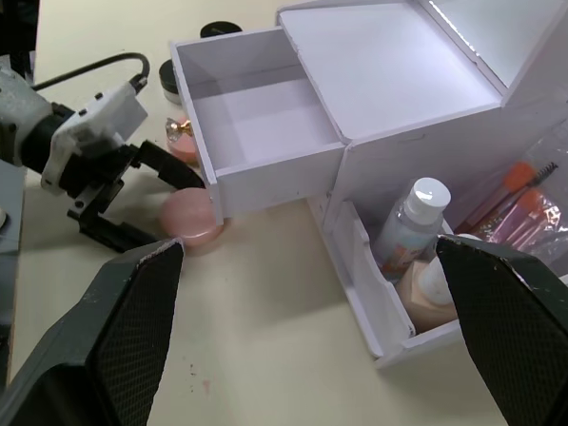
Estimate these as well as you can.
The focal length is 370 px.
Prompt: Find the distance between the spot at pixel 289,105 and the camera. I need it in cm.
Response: Around 30.8 cm.

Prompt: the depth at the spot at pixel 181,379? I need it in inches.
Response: The camera is 10.3 in from the spot at pixel 181,379.

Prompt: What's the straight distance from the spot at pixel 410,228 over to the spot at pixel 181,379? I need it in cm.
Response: The distance is about 18.8 cm.

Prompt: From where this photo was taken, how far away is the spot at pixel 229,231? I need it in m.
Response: Approximately 0.328 m.

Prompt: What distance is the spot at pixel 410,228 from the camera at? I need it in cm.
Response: About 23.4 cm from the camera.

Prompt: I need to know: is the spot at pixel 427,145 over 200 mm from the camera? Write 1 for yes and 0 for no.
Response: 1

